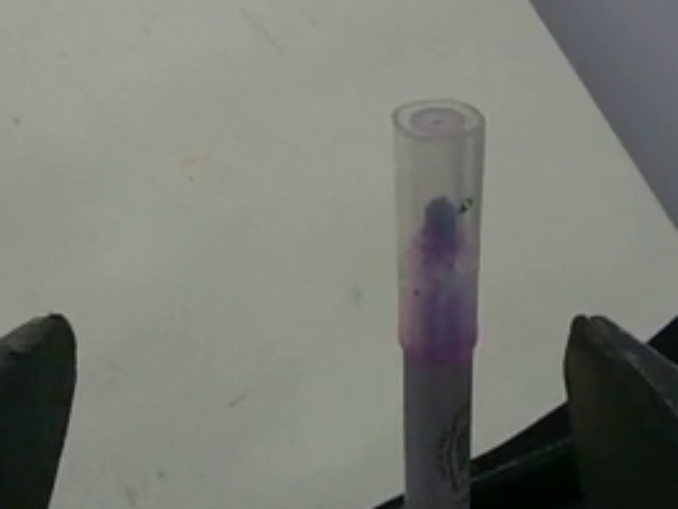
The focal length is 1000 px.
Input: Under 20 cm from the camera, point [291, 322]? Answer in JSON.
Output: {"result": false}
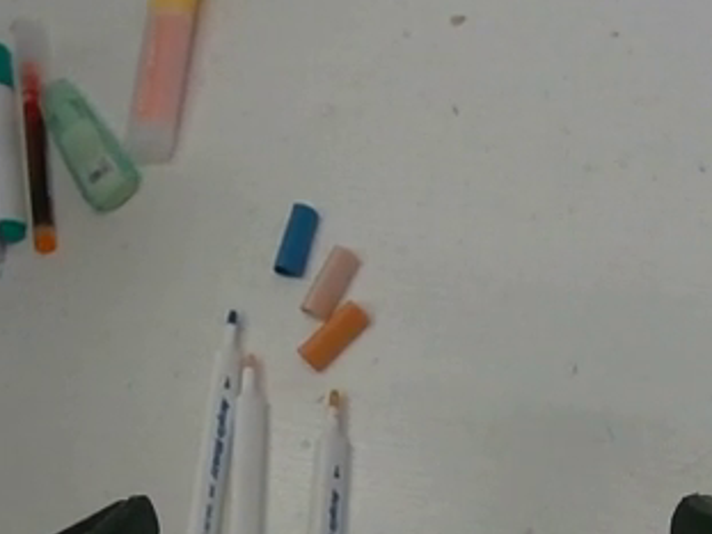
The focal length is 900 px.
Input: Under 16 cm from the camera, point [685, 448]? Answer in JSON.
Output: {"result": false}
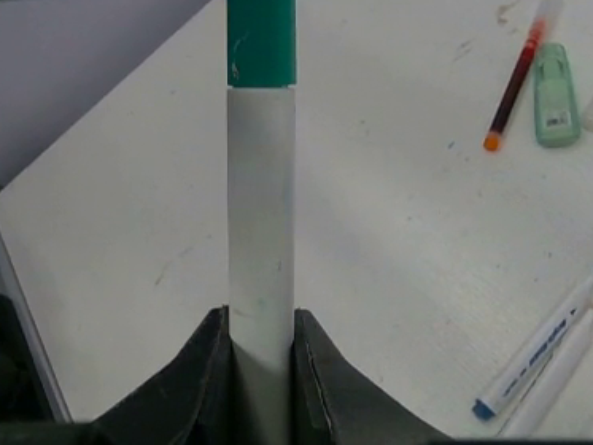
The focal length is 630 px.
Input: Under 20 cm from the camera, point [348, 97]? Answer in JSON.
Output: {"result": false}
